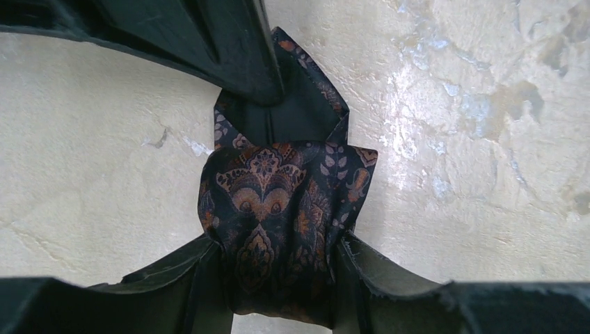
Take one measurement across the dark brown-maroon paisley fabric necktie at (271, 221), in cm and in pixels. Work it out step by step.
Actual size ≈ 12.1 cm
Endpoints: (246, 313), (315, 63)
Size in the image = sqrt((315 - 246)^2 + (313 - 63)^2) = 259 px
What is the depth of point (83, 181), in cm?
15.6
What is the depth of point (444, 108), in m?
0.16
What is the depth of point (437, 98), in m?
0.16
